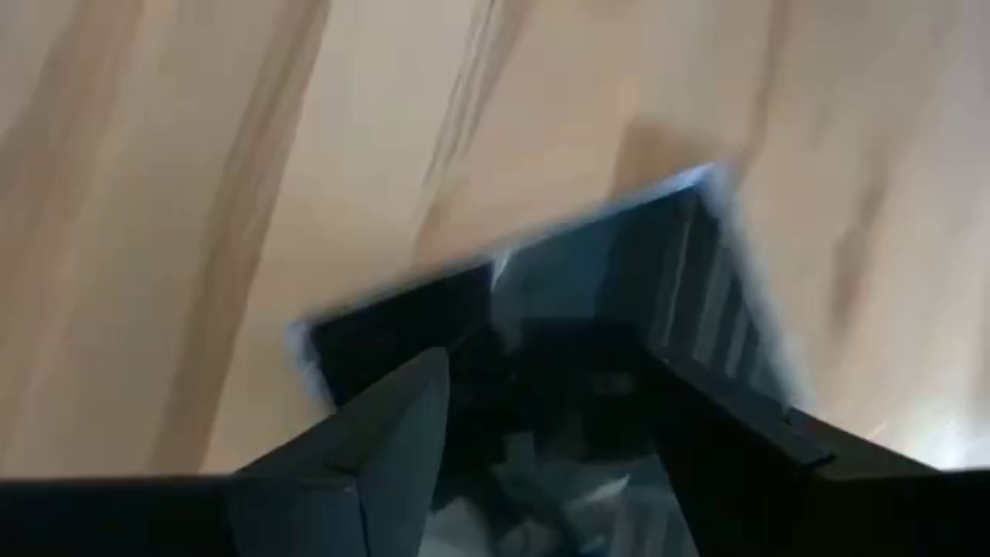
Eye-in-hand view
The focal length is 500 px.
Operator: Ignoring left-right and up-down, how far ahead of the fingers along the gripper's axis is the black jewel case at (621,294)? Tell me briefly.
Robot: That'd be 0.039 metres.
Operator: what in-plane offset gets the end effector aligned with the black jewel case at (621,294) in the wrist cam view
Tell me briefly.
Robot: Translate 0.024 metres to the right and 0.001 metres up.
